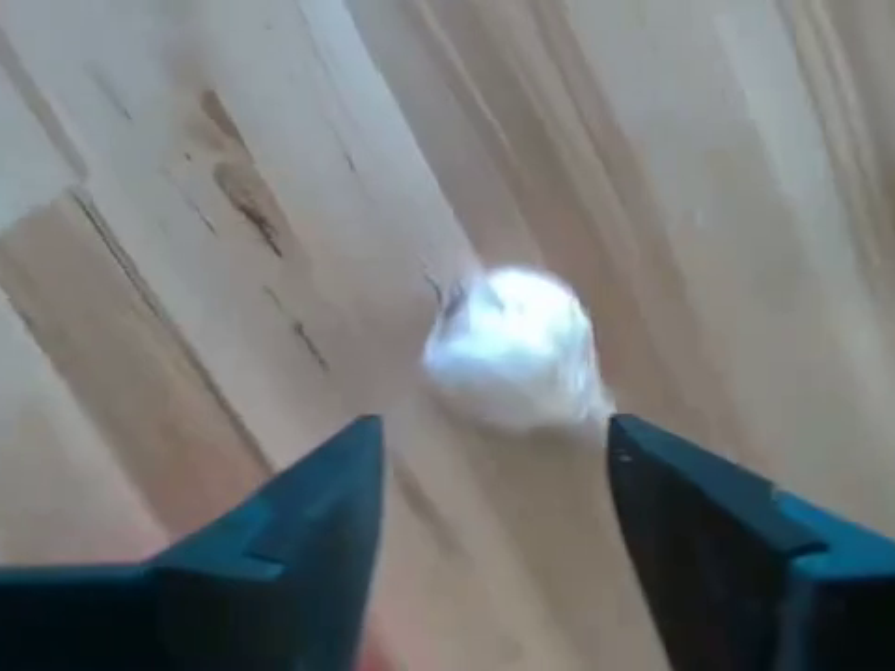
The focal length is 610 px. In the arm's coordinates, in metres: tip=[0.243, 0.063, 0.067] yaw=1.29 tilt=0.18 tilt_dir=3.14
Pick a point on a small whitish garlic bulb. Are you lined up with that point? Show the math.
Small whitish garlic bulb: pixel (509, 366)
Going straight down, the gripper lands at: (501, 386)
Gap right in the picture ≈ 0.002 m
Gap up in the picture ≈ 0.005 m
Picture right, in the arm's axes = (cos(yaw), sin(yaw)) = (cos(1.29), sin(1.29)) = (0.277, 0.961)
Picture up, in the arm's axes = (-sin(yaw), cos(yaw)) = (-0.961, 0.277)
Move = gap right * picture right + gap up * picture up = 0.002 * (0.277, 0.961) + 0.005 * (-0.961, 0.277) = (-0.004, 0.003) m
Goal = tip + move = (0.243, 0.063) + (-0.004, 0.003) = (0.239, 0.066) m
Distance to move = sqrt((-0.004)^2 + 0.003^2) = 0.005 m
Lined up (within 0.02 m)? 0.005 < 0.02, so yes
